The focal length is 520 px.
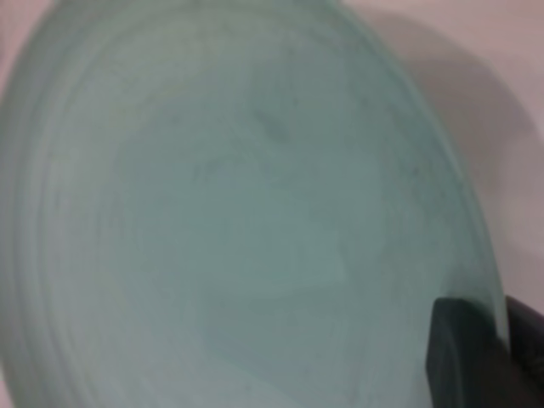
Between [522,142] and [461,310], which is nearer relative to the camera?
[461,310]

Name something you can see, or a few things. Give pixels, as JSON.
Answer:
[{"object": "plate", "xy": [238, 221]}]

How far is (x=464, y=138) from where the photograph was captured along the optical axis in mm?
178

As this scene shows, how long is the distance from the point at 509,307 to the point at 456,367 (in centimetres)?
3.0

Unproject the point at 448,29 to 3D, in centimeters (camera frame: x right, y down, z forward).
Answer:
(6.2, -6.2, 18.0)

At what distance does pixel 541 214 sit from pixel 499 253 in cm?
1.8

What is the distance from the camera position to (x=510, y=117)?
171 mm

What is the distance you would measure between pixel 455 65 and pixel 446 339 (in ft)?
0.360

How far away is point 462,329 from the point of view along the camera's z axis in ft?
0.351

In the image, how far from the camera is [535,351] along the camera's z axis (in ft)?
0.345

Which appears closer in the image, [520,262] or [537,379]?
[537,379]

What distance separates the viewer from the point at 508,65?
0.558 feet

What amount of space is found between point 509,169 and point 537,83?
0.028 meters

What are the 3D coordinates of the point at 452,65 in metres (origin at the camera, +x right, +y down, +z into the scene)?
(0.064, -0.050, 0.180)

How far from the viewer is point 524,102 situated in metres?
0.168

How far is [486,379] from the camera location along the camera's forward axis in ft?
0.298

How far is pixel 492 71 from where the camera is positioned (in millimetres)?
173
